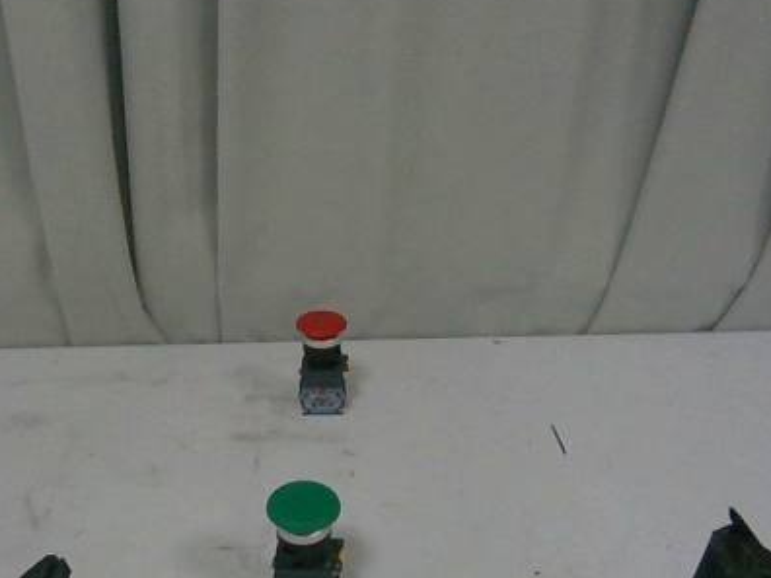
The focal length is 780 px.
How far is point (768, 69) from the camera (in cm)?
56.2
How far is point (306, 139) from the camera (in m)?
0.587
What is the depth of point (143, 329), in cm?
69.8
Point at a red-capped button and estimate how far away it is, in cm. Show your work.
Location: (320, 325)
Opposite edges: (296, 325), (345, 325)
Size in the image = 345 - 296 = 49 px
True size: about 3.6 cm
Depth = focal length * true size / size in the image = 780 * 3.6 / 49 = 57.3 cm
